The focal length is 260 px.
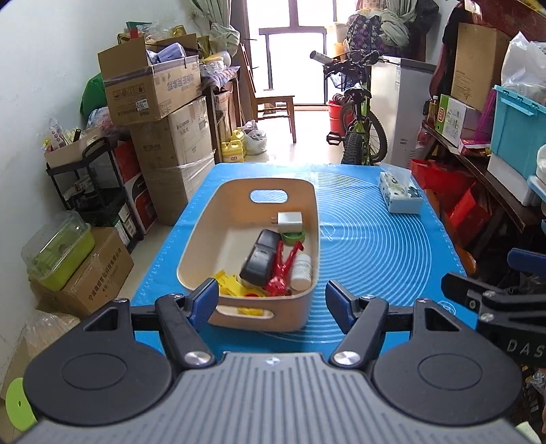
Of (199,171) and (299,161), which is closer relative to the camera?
(199,171)

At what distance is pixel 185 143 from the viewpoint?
3.744 feet

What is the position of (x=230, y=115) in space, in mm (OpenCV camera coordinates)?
(-351, -874, 1939)

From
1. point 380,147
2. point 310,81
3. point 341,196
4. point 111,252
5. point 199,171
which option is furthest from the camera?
point 310,81

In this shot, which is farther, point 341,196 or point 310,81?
point 310,81

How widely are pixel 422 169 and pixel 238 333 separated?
1.207 meters

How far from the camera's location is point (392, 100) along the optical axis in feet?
4.817

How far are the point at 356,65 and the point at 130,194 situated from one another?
1505 millimetres

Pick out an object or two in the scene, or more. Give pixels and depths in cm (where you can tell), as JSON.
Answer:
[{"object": "blue mat", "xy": [369, 246], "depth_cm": 53.0}, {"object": "beige bin", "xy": [316, 246]}, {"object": "tissue box", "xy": [401, 196], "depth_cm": 58.2}]

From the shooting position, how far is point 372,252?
20.27 inches

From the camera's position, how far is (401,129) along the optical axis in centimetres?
148.3

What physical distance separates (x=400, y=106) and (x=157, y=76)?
4.652ft

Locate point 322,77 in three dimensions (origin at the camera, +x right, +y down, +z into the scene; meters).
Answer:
(0.652, -1.926, 2.943)

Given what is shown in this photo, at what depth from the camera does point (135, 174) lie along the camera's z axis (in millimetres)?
1183

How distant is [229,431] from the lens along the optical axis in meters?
0.035

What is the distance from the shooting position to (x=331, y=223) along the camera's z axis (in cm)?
59.9

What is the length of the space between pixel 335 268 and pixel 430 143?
1.222 m

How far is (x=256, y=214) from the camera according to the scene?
590mm
